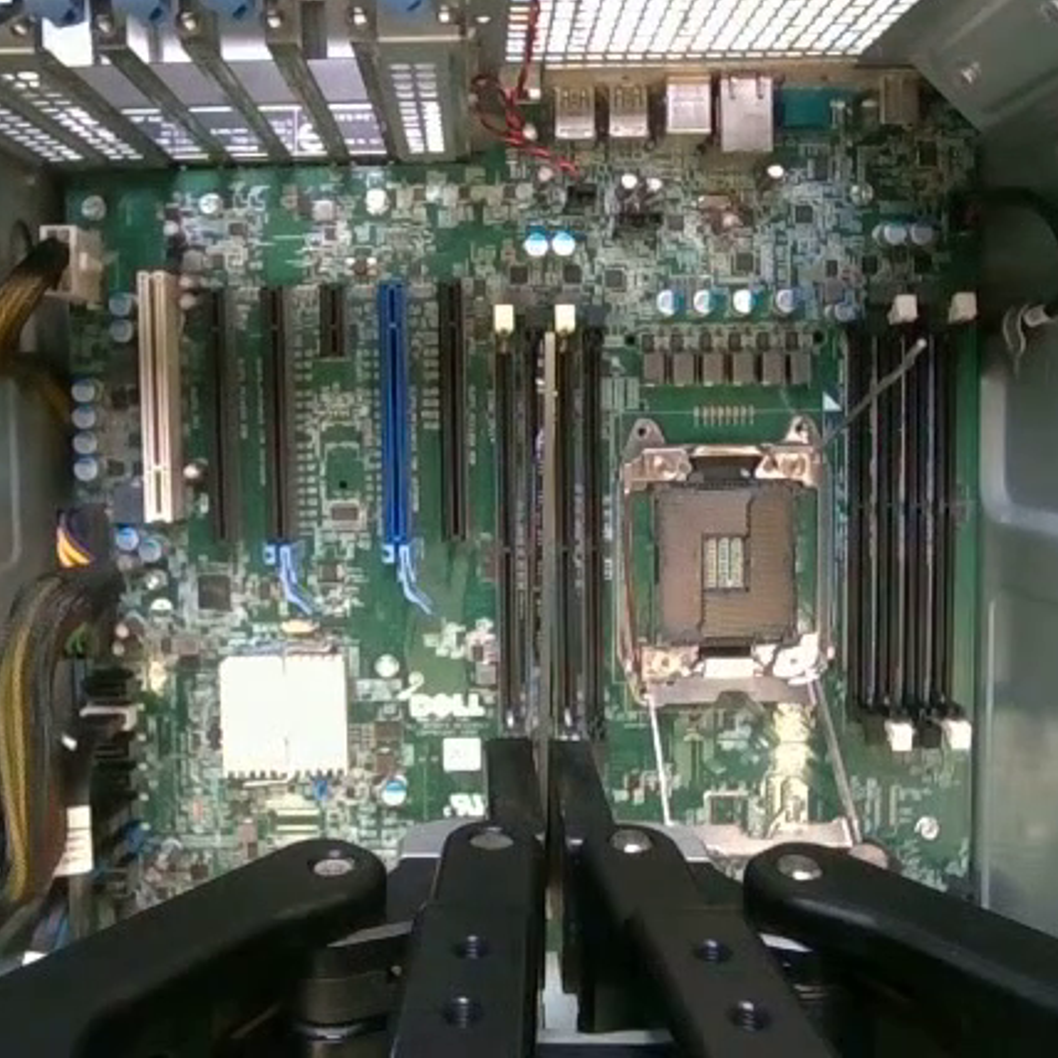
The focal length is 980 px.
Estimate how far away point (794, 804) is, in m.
0.350
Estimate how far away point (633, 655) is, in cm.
34.7
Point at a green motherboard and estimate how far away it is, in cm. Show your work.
Location: (320, 660)
Edge pixels: (79, 505), (849, 488)
Span in pixels = √((849 - 79)² + (505 - 488)²) = 770 px
Real span ≈ 27.4 cm
Depth = focal length · real span / span in pixels = 980 · 27.4 / 770 = 34.9 cm
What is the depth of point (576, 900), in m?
0.109
